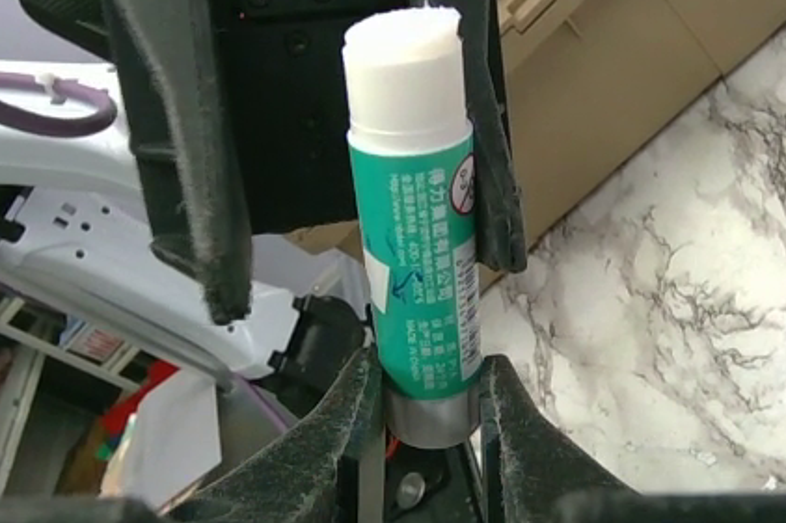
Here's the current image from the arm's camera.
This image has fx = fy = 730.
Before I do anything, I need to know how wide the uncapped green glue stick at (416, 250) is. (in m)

0.018 m

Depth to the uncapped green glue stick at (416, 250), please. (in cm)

11.5 cm

